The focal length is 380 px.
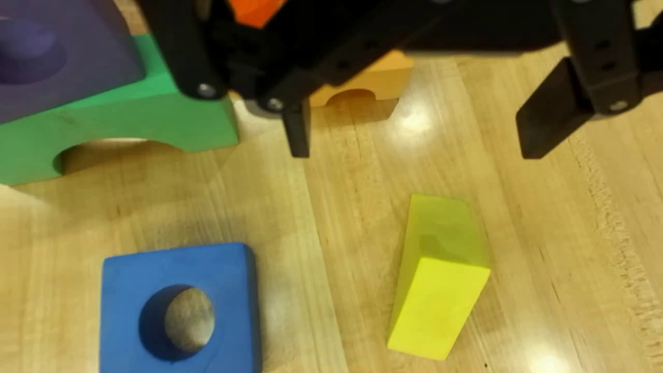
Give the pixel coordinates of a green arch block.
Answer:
(207, 124)

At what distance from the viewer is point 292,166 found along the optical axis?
224 mm

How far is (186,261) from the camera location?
179 millimetres

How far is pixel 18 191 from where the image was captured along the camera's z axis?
8.35 inches

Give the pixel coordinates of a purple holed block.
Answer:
[93, 68]

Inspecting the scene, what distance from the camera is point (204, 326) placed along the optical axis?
20.1 cm

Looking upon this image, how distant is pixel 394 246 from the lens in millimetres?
217

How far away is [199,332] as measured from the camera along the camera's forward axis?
0.656 ft

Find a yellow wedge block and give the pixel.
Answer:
(437, 306)

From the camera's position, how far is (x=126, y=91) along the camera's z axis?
0.158 meters

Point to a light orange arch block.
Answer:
[388,80]
